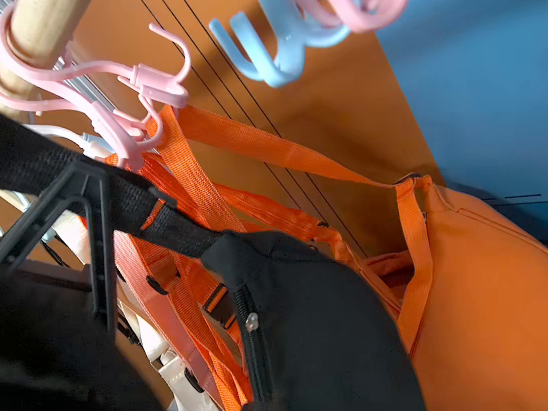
I want to know how far the spot at pixel <102, 245> is from the camera.
A) 27.0 cm
B) 15.6 cm
B
How far is it from the spot at pixel <433, 34> over to the orange bag near <496, 333>?
A) 59.1 cm
B) 30.7 cm
B
depth check: the spot at pixel <86, 301> beyond the spot at pixel <433, 34>?
A) No
B) Yes
A
